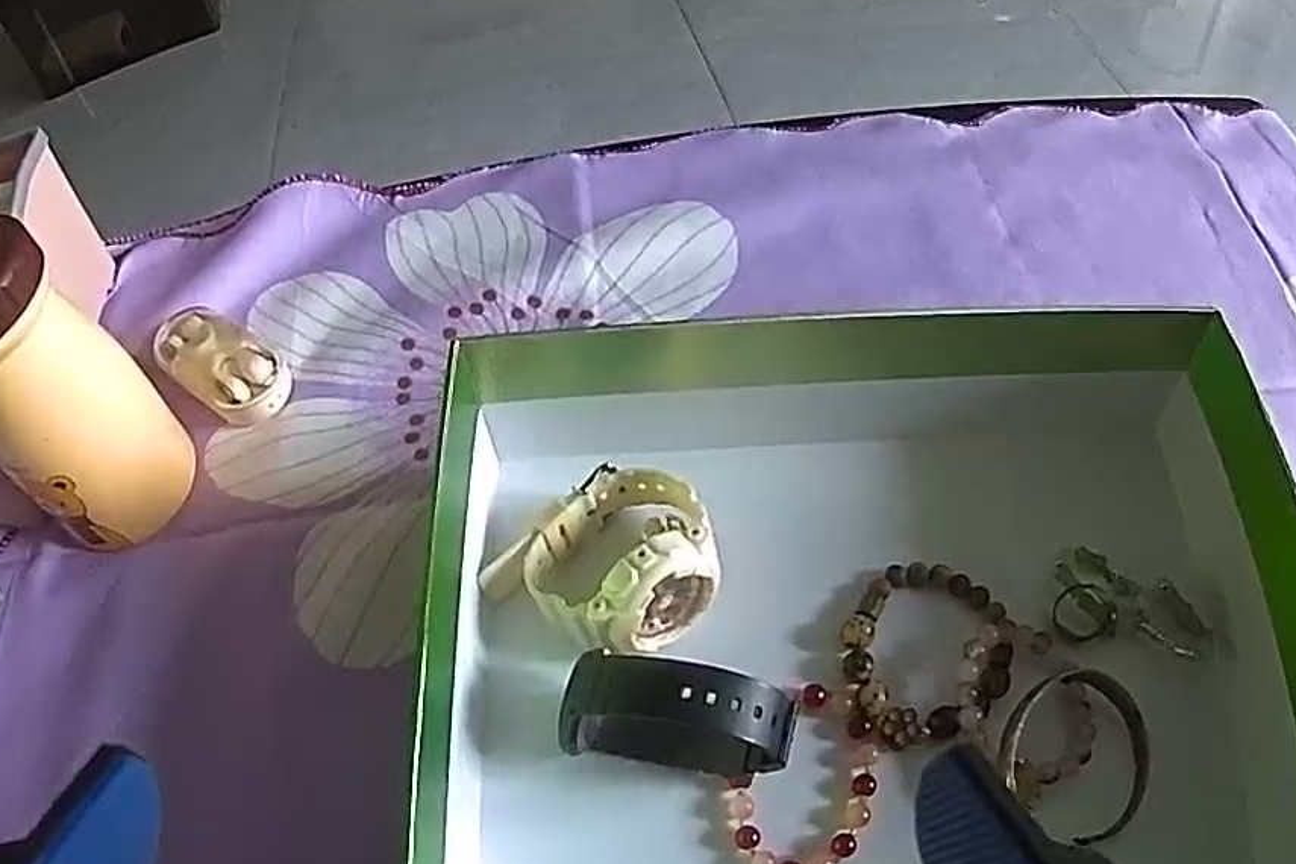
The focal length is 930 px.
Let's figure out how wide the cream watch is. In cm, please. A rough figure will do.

6

